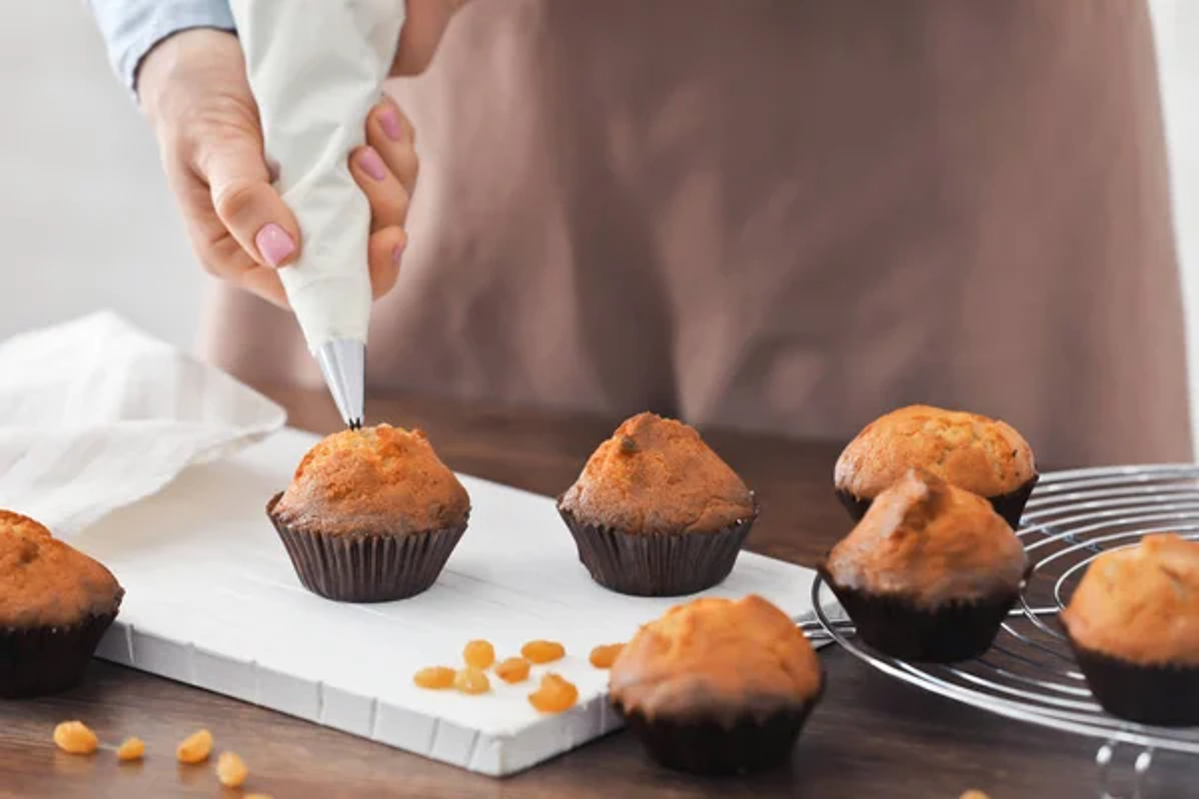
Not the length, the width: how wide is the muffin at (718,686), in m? approximately 0.068m
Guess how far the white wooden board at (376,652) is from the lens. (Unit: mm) approximately 936mm
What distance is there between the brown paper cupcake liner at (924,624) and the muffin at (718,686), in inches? approximately 3.7in
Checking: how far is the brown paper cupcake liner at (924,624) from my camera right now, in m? approximately 0.894m
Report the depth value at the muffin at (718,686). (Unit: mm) approximately 835mm
